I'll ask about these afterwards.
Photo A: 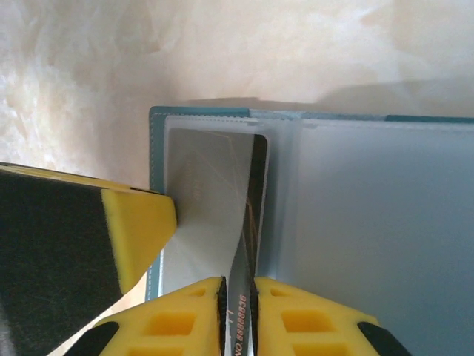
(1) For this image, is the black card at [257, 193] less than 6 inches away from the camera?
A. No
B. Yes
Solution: B
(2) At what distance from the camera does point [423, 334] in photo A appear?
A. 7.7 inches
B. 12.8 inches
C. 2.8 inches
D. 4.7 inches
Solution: C
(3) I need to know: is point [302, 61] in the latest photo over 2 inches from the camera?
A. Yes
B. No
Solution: A
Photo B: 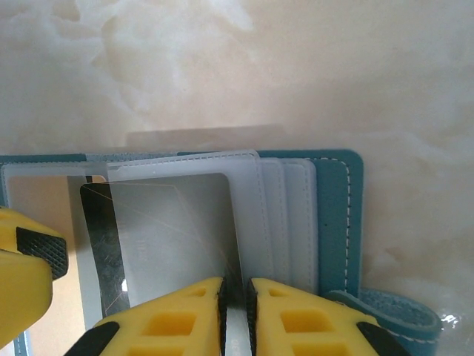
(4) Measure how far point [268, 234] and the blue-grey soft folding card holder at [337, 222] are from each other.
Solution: 0.8 inches
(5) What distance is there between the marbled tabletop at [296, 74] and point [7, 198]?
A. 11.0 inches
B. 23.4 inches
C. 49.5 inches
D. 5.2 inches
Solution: D
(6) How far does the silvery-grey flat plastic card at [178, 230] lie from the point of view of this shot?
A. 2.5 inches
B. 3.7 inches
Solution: B
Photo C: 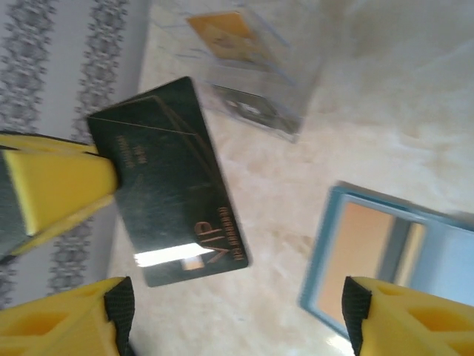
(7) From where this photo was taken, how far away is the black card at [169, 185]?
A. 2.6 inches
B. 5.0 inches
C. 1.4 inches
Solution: B
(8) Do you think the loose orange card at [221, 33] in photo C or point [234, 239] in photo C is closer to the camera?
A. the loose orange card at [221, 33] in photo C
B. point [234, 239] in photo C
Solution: B
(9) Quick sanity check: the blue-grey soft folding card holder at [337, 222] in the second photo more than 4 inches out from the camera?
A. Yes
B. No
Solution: B
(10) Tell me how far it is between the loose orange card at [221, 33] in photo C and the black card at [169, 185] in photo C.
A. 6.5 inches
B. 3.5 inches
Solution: A
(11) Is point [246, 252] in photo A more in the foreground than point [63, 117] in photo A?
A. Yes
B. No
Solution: A
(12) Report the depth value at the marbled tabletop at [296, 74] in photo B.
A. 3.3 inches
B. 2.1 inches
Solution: A
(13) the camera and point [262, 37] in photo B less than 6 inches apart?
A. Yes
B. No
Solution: A
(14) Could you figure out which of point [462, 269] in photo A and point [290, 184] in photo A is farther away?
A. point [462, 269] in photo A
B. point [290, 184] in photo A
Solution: B
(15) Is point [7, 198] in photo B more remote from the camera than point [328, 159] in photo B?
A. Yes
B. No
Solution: A
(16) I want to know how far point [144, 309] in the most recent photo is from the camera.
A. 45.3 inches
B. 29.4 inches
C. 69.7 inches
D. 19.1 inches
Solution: D
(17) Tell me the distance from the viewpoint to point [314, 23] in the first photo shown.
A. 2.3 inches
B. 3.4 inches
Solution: B
